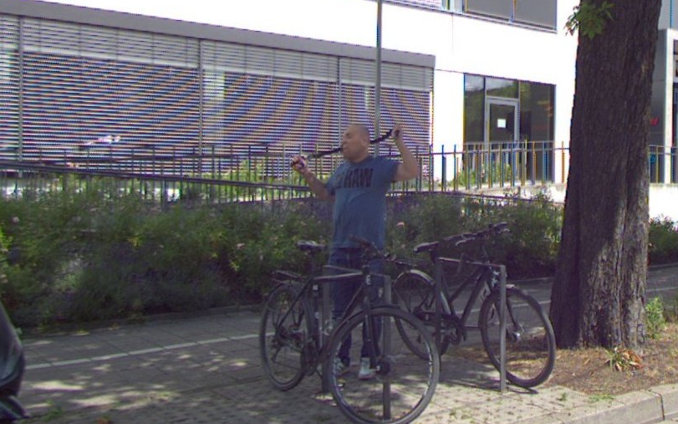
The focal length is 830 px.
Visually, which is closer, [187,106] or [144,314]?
[144,314]

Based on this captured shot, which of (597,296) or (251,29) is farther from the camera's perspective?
(251,29)

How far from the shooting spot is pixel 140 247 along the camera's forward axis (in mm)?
9546

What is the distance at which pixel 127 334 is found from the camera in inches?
315

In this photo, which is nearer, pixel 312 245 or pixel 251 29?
pixel 312 245

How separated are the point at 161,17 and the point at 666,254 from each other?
10623 millimetres

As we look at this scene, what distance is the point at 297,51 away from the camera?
18584 mm

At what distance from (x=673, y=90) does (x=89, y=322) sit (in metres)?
18.5

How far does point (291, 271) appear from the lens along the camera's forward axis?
19.6ft

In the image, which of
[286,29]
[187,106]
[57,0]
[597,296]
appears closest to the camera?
[597,296]

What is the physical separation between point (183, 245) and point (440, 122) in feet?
40.6

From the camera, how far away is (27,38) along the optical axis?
618 inches

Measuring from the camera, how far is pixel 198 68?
1741 centimetres

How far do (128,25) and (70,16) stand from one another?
1.06m

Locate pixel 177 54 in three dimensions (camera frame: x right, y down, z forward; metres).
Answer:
(-3.17, -3.06, 17.22)

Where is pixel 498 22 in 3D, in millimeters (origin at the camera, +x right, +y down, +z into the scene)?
(4337, -4917, 21982)

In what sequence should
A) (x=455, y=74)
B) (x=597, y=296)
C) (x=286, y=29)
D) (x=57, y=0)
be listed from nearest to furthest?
1. (x=597, y=296)
2. (x=57, y=0)
3. (x=286, y=29)
4. (x=455, y=74)

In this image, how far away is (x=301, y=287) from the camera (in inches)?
227

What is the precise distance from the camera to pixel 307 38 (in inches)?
734

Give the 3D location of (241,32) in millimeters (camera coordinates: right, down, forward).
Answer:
(-2002, -3656, 17826)

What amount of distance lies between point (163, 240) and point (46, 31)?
7529mm

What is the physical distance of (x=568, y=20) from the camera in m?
6.42

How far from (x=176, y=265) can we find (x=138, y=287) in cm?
63
